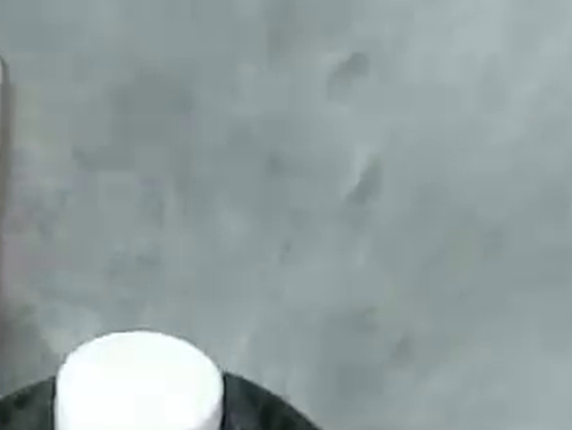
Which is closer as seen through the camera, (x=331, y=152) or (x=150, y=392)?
(x=150, y=392)

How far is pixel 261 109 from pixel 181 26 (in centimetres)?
2.3

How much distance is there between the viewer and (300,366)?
0.653 ft

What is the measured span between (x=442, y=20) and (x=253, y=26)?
0.121 feet

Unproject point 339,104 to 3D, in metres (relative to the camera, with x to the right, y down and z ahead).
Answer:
(0.011, -0.022, 0.184)

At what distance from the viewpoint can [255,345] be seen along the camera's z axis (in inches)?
7.76

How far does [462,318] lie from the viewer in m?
0.198

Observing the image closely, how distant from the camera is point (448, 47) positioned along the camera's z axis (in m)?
0.183

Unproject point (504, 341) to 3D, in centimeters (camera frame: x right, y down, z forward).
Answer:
(4.8, 2.8, 20.0)

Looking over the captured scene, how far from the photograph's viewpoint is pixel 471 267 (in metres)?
0.195

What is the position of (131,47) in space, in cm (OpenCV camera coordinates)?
(-3.1, -3.4, 17.9)

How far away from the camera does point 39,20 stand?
0.177 m

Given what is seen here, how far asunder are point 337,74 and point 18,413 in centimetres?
9.7

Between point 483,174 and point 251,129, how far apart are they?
49 mm

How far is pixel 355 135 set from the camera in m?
0.186

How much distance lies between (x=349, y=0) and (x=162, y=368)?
0.294 ft

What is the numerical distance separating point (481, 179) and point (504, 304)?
0.029 m

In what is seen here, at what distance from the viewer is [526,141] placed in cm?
18.9

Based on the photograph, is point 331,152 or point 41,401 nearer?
point 41,401

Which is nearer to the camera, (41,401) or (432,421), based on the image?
(41,401)

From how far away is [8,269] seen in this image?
0.620 ft
